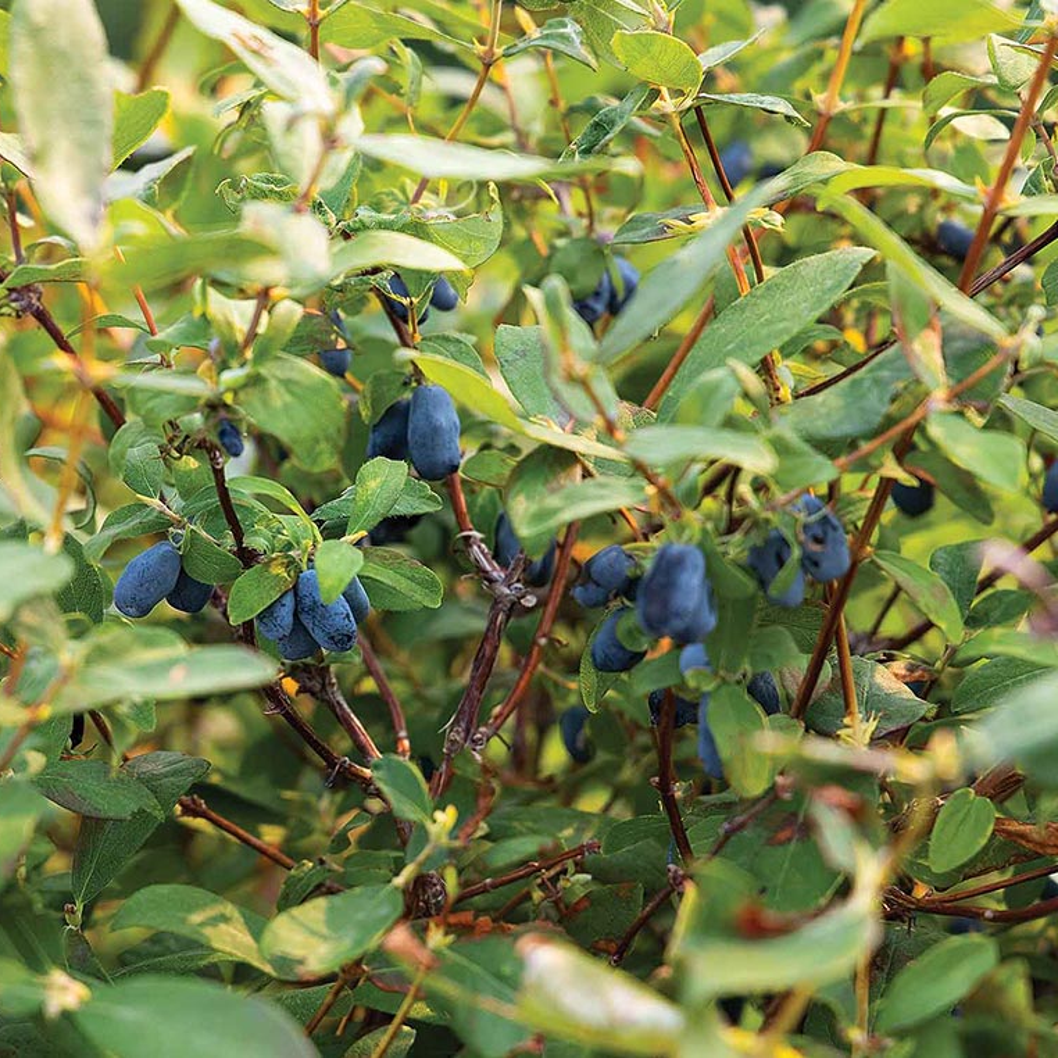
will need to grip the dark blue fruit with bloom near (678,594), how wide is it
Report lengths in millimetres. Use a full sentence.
The span of the dark blue fruit with bloom near (678,594) from edge to edge is 11 millimetres.
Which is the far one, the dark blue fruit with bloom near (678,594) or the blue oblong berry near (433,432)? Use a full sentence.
Of the dark blue fruit with bloom near (678,594) and the blue oblong berry near (433,432), the one farther from the camera is the blue oblong berry.
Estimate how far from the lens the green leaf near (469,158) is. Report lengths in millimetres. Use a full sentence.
The z-distance from the camera to the green leaf near (469,158) is 347 millimetres.
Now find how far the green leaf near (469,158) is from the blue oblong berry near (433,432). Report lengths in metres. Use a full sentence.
The green leaf near (469,158) lies at a distance from the blue oblong berry near (433,432) of about 0.085 metres.
